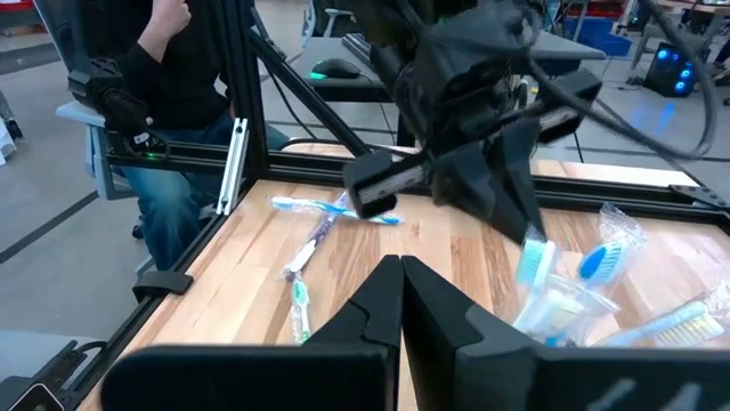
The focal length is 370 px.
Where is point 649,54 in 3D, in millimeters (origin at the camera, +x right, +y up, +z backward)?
(3599, 1924, -4612)

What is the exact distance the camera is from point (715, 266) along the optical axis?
0.477 meters

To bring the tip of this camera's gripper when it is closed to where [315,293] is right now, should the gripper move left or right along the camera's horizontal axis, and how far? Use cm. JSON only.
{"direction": "left", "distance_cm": 6.7}

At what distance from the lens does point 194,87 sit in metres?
1.123

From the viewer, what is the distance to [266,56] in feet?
1.676

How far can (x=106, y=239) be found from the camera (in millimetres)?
1703

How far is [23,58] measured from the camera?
2.947 metres

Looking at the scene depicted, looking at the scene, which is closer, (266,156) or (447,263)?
(447,263)

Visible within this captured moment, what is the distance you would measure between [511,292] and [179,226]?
858 mm

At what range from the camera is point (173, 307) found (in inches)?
15.62

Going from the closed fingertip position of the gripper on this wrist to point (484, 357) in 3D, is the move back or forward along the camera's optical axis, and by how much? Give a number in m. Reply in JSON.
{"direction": "back", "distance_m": 0.059}

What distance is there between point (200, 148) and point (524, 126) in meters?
0.583

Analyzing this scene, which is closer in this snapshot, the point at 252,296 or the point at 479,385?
the point at 479,385

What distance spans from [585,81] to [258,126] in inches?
18.22

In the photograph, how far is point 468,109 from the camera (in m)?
0.237

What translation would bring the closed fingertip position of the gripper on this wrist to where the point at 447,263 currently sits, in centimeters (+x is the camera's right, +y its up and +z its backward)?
(9.5, -5.3, -35.9)

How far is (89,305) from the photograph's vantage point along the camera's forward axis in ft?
4.564

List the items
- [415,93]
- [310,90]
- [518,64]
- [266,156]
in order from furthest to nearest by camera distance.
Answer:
[266,156] > [310,90] > [415,93] > [518,64]

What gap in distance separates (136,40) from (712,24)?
5.395 meters

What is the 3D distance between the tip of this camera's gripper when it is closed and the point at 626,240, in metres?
0.158

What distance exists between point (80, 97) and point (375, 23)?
568mm

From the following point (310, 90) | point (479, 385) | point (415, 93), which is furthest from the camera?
point (310, 90)

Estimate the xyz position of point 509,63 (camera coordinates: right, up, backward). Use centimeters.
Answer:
(8.4, 8.3, -21.2)

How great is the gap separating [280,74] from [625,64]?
5.859 m

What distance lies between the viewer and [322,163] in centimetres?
64.4

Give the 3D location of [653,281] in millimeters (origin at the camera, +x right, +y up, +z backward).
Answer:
(357, -93, -452)

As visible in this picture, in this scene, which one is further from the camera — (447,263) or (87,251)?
(87,251)
